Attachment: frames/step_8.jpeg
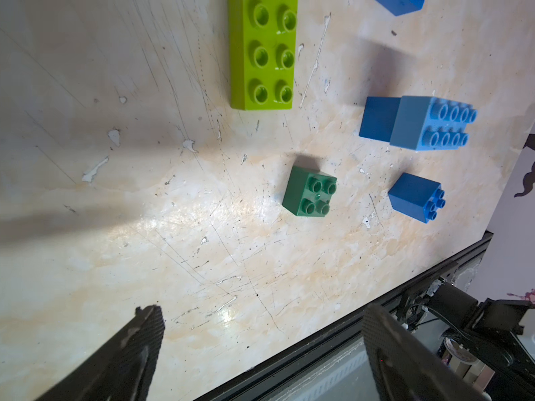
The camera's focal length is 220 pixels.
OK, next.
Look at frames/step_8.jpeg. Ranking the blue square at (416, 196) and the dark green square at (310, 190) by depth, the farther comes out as the blue square.
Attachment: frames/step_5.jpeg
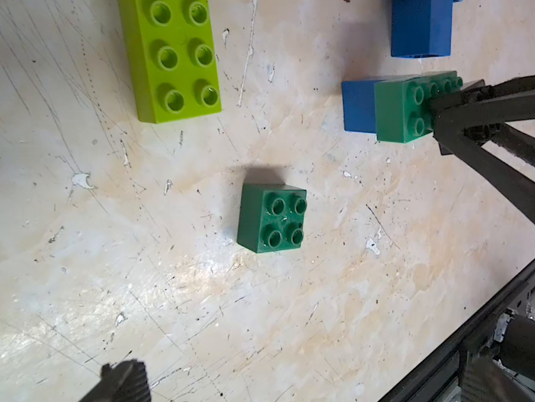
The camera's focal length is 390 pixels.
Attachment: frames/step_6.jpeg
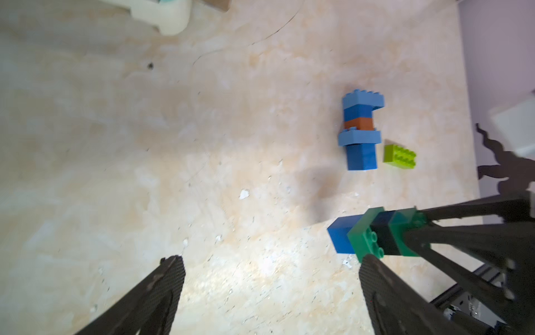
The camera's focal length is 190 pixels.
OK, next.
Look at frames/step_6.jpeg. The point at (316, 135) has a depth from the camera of 0.291 m.
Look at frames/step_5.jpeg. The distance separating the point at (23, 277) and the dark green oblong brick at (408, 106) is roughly 0.190 m.
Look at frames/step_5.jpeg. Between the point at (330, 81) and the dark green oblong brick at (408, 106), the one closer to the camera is the dark green oblong brick at (408, 106).
